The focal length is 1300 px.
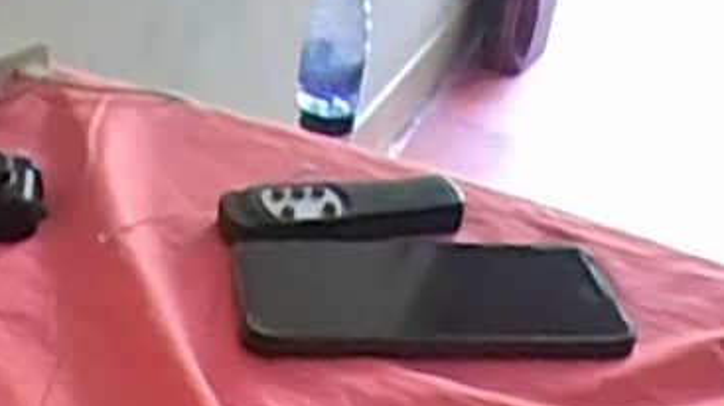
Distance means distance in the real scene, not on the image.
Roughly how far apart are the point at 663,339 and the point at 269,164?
214 mm

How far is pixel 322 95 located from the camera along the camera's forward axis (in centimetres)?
131.8

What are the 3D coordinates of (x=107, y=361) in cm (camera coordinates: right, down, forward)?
(-9.6, 6.0, 48.8)

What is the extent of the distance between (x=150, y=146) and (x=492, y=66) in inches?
86.77

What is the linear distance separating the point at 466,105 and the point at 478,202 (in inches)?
88.79

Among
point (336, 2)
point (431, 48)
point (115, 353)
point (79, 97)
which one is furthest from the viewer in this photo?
point (431, 48)

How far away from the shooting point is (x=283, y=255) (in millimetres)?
556

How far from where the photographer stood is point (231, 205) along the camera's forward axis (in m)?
0.587

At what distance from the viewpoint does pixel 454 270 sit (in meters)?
0.598

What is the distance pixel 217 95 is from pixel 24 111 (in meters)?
1.031

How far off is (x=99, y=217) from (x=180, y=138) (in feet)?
0.391

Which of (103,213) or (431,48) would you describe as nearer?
(103,213)

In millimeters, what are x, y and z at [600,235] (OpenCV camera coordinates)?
(113, 16, 623)

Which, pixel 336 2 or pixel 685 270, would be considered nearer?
pixel 685 270

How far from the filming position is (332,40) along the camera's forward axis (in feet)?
4.275

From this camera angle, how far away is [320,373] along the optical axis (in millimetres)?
503

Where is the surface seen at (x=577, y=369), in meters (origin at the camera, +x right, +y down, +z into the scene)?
(0.087, 0.067, 0.527)

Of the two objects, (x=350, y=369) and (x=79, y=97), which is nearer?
(x=350, y=369)

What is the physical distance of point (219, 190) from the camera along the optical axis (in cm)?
61.7

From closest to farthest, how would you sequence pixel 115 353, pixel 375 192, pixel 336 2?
1. pixel 115 353
2. pixel 375 192
3. pixel 336 2

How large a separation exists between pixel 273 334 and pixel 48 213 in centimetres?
13.7

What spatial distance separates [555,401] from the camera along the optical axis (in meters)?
0.511

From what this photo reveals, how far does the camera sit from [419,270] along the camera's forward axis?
586mm
